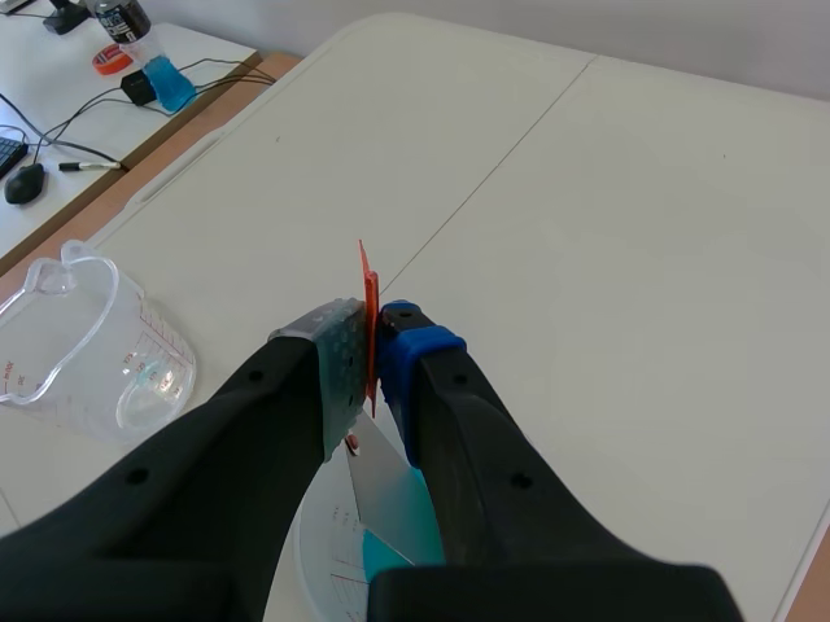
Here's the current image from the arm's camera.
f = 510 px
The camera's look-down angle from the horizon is 56 degrees.
